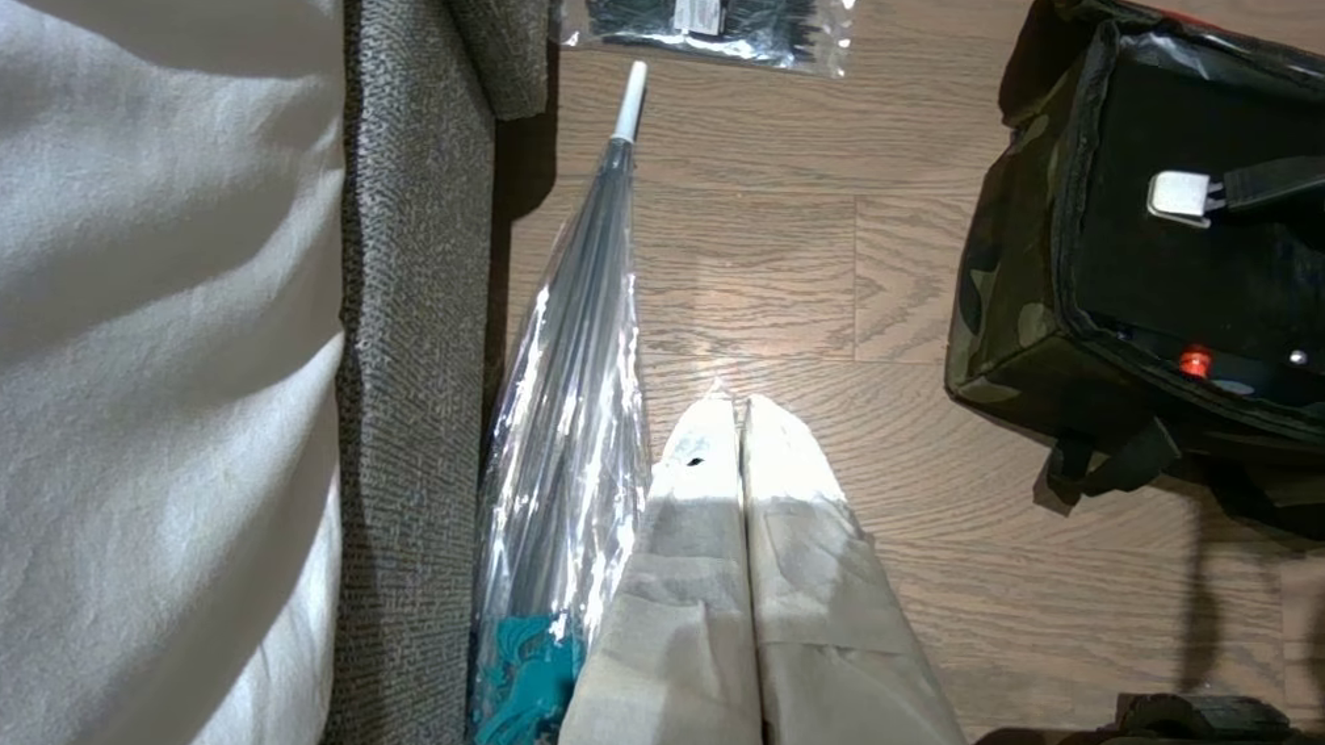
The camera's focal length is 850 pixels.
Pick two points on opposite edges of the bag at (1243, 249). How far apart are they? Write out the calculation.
Physical size ≈ 29.2 cm
Endpoints: (1209, 487), (1273, 43)
Apparent size = √((1273 − 1209)² + (487 − 43)²) = 449 px
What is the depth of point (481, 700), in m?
0.536
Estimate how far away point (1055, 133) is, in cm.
53.2
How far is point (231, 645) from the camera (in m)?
0.233
